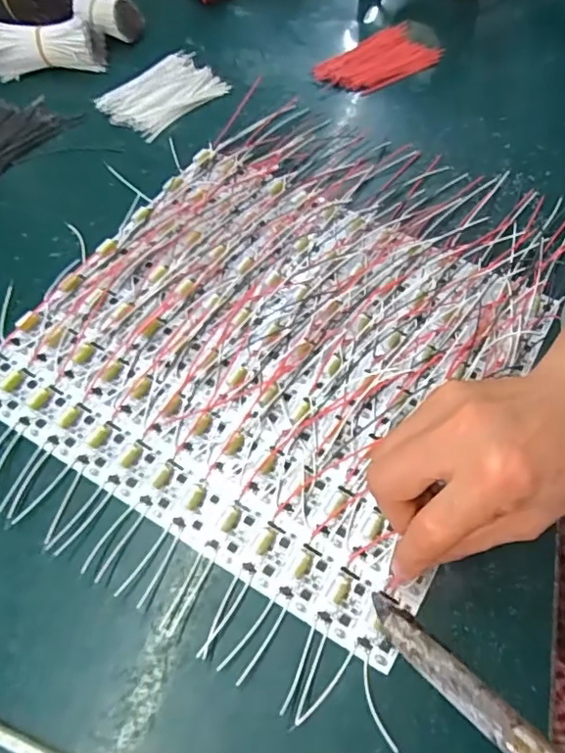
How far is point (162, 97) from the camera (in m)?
0.457
